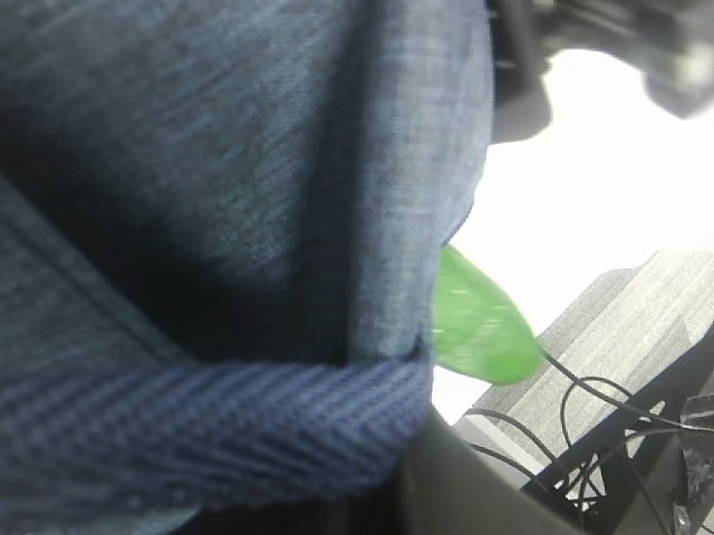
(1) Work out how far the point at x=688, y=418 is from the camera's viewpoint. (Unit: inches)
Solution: It's roughly 18.9 inches from the lens.
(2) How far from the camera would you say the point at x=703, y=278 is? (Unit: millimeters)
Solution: About 1749 millimeters from the camera.
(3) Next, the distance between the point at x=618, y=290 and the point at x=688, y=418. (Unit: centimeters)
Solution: Straight line: 113.3 centimeters.
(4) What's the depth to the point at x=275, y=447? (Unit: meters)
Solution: Roughly 0.062 meters from the viewpoint.
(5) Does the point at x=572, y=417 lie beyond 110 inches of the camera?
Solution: no
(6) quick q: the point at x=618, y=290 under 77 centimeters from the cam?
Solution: no
